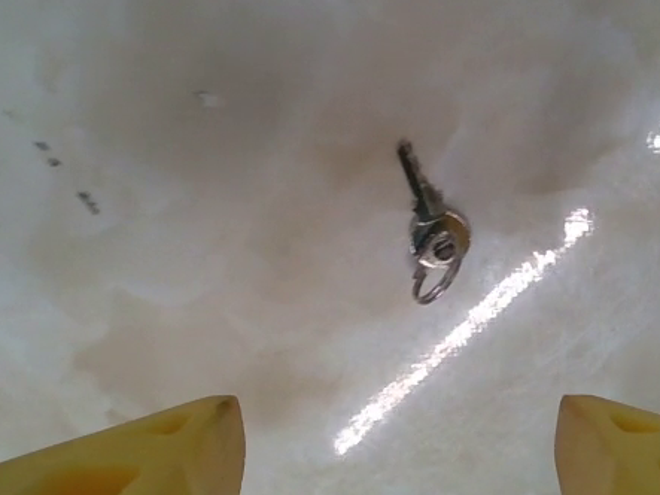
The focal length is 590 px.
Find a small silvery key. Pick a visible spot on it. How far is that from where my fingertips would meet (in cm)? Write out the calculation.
Where the fingertips would meet: at (400, 424), depth ≈ 9.3 cm
Small silvery key: at (437, 227), depth ≈ 13.4 cm
Ahead = object depth - fingertip depth = 13.4 - 9.3 = 4.1 cm
Right of the fingertips ≈ 0.9 cm
Down from the fingertips ≈ -3.0 cm
Distance = sqrt(ahead^2 + right^2 + down^2) = sqrt(4.1^2 + 0.9^2 + (-3.0)^2) = 5.2 cm
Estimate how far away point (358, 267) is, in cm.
13.9
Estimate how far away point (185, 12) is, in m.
0.122
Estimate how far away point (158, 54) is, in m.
0.125
